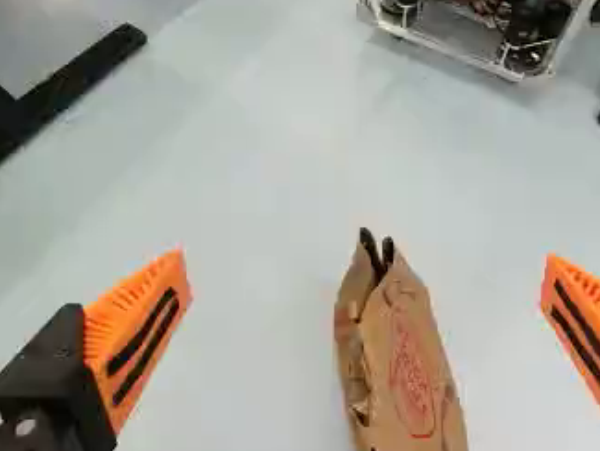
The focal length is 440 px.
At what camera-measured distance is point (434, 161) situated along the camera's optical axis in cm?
96.9

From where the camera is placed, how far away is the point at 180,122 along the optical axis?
1096 millimetres

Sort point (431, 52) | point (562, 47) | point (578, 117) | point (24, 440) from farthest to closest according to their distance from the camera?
point (431, 52) > point (578, 117) > point (562, 47) > point (24, 440)

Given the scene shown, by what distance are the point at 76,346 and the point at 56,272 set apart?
957 mm

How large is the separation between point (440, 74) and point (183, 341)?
2.739 ft

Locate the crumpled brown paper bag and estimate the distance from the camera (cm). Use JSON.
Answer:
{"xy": [408, 403], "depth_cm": 61.4}

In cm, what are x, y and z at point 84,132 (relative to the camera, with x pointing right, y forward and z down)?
(-51.1, 112.1, -22.9)

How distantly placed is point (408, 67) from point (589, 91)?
1.506ft

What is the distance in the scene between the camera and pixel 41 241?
1.03 m

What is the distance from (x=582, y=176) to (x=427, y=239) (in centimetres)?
38.9

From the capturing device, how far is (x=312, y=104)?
1.07 metres

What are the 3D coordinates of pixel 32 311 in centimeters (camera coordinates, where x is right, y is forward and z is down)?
(-51.6, 97.2, 16.1)

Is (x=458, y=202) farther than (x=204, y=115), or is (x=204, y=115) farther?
(x=204, y=115)

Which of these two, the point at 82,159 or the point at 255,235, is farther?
the point at 82,159

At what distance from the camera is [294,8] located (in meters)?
1.19

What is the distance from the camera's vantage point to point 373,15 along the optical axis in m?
1.06

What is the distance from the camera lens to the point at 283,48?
1141mm

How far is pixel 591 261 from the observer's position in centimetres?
84.3
